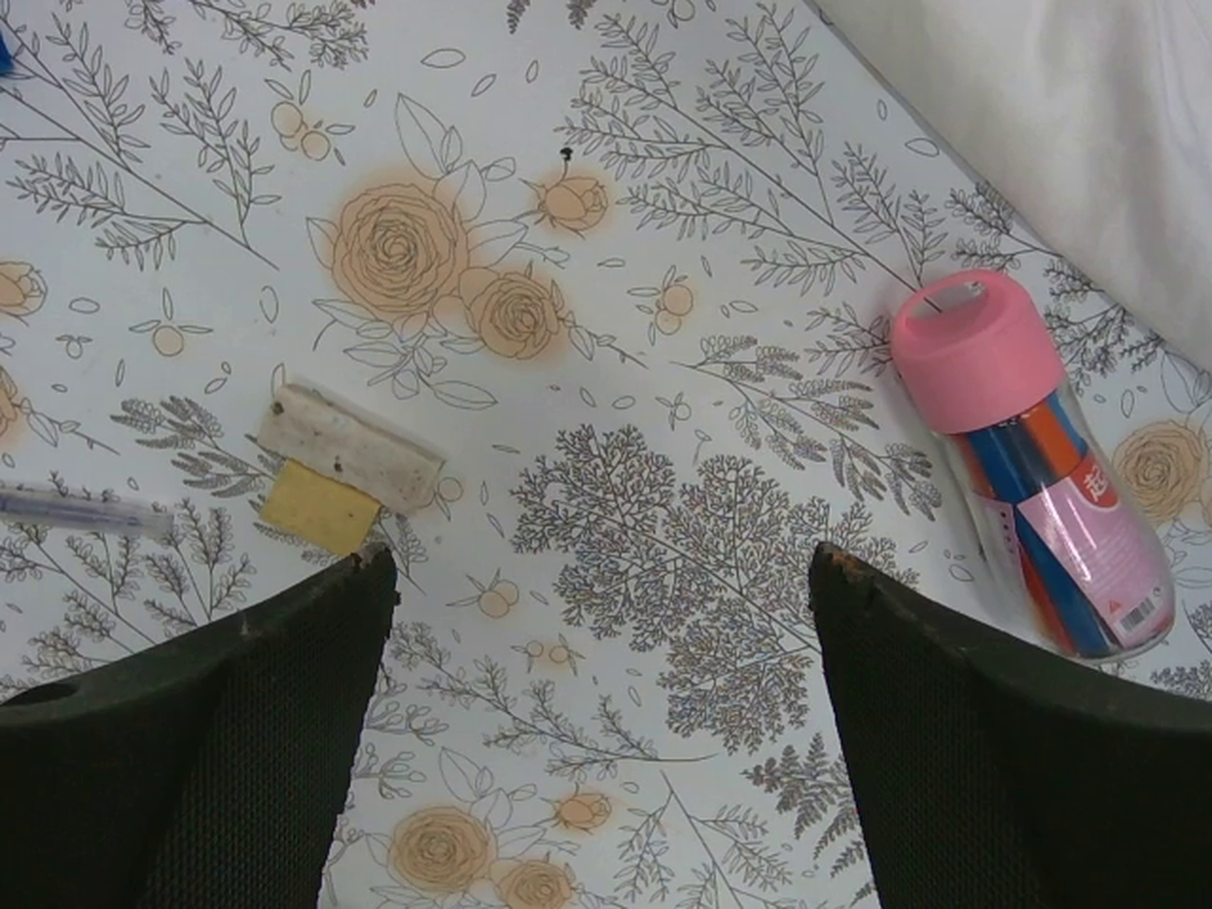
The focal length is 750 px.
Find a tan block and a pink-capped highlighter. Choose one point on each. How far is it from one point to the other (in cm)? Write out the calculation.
Tan block: pixel (351, 476), depth ≈ 23.3 cm
Pink-capped highlighter: pixel (1033, 483), depth ≈ 22.5 cm
Offset across the image ≈ 21.0 cm
Depth offset = 23.3 - 22.5 = 0.8 cm
Straight-line distance = sqrt(offset across the image^2 + depth offset^2) = sqrt(21.0^2 + 0.8^2) = 21.0 cm
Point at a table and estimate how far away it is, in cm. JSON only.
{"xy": [603, 565], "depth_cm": 26.1}
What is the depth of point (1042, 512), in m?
0.23
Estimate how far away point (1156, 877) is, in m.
0.06
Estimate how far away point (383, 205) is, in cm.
22.6
